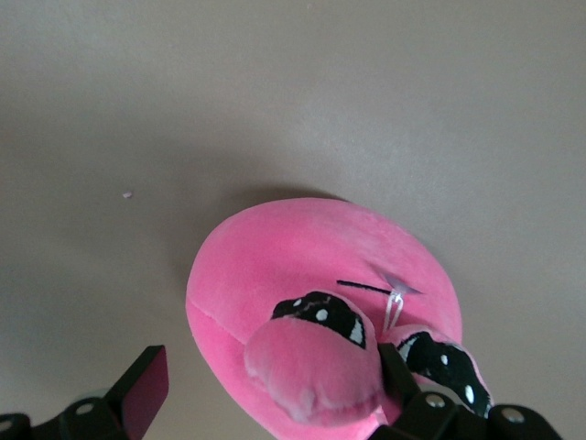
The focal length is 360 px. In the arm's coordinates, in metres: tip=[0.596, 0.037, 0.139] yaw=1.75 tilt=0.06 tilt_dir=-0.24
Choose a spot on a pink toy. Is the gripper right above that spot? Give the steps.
Pink toy: pixel (302, 283)
Going straight down, the gripper lands at: (271, 350)
Offset right in the image ≈ 0.015 m
Offset up in the image ≈ 0.012 m
Image right, in the arm's axes = (cos(yaw), sin(yaw)) = (cos(1.75), sin(1.75)) = (-0.178, 0.984)
Image up, in the arm's axes = (-sin(yaw), cos(yaw)) = (-0.984, -0.178)
Move = offset right * image right + offset up * image up = 0.015 * (-0.178, 0.984) + 0.012 * (-0.984, -0.178) = (-0.014, 0.013) m
New position = tip + move = (0.596, 0.037) + (-0.014, 0.013) = (0.582, 0.050) m
Length of the move = sqrt((-0.014)^2 + 0.013^2) = 0.019 m
Lined up (within 0.02 m)? 0.019 < 0.02, so yes
